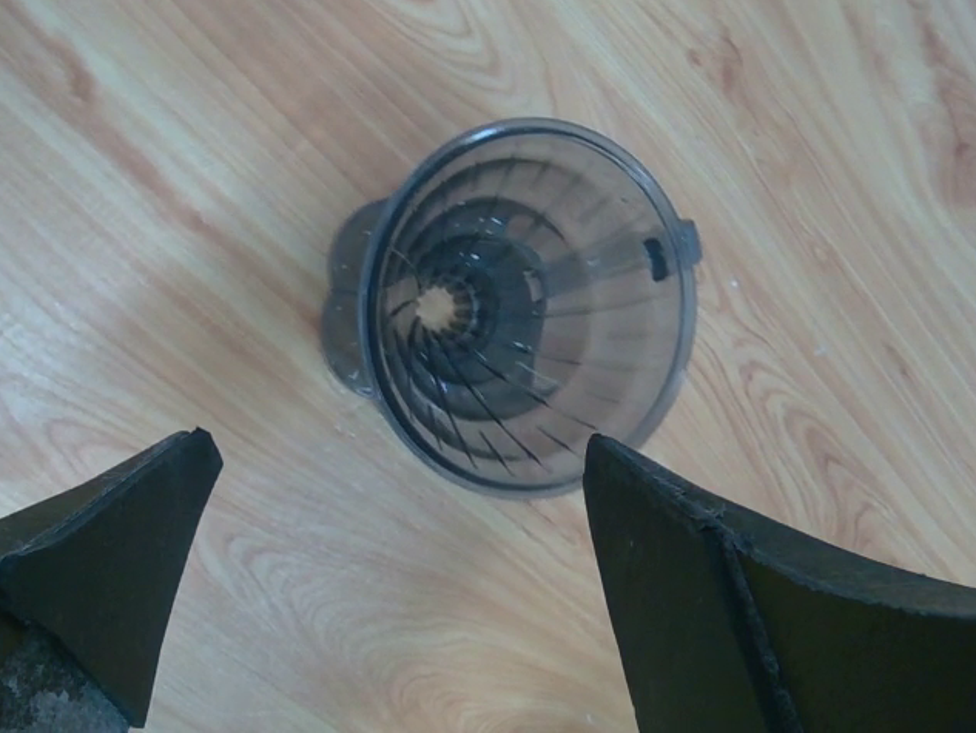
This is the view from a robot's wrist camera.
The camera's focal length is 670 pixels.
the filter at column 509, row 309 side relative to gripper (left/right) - right
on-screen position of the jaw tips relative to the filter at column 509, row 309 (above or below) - below
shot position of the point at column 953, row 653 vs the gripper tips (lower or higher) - lower
